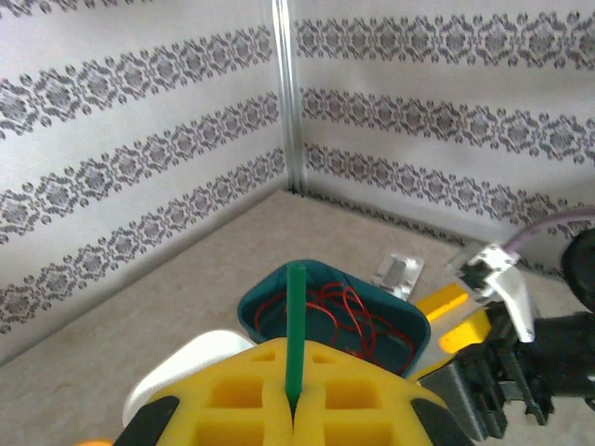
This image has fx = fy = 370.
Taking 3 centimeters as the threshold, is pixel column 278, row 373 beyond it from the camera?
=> yes
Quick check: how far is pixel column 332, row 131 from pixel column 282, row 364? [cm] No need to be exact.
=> About 80 centimeters apart.
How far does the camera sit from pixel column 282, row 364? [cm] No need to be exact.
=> It's 8 centimeters away.
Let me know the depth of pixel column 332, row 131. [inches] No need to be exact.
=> I'd say 33 inches.
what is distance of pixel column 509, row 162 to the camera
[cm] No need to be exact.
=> 61 centimeters or so.
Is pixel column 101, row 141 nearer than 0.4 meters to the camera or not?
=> no
